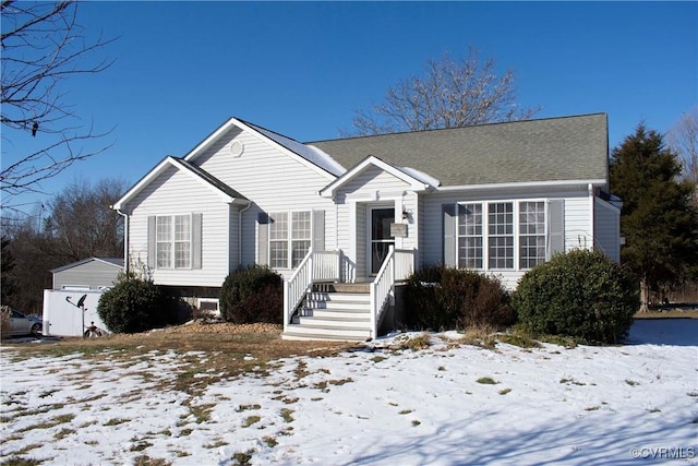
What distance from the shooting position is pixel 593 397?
7.42 metres

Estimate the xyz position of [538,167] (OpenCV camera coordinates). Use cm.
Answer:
(489, -169, 1420)

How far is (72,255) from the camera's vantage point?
153 feet

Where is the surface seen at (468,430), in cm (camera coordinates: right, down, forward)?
(134, 222, 617)

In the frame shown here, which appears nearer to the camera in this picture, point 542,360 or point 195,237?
point 542,360

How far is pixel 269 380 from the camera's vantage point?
8617 millimetres

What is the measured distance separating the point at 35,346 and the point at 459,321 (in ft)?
37.4

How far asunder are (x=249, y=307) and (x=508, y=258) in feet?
23.5

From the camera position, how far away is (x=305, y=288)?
13.9 metres

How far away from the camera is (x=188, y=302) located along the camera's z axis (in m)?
17.9

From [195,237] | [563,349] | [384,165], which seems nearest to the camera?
[563,349]

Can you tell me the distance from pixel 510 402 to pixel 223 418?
146 inches

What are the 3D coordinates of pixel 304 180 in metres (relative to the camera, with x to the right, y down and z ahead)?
(-1.35, -1.59, 16.73)

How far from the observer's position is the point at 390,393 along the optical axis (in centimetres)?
767

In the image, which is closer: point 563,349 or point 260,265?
point 563,349

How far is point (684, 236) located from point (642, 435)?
940 inches

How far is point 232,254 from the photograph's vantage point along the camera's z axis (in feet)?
55.8

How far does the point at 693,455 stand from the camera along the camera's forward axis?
209 inches

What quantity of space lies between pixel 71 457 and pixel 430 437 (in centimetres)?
375

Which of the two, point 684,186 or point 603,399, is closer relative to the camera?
point 603,399

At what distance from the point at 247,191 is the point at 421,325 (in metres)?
7.45

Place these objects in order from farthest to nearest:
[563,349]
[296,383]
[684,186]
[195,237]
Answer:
[684,186] → [195,237] → [563,349] → [296,383]

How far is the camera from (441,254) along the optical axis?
1472cm
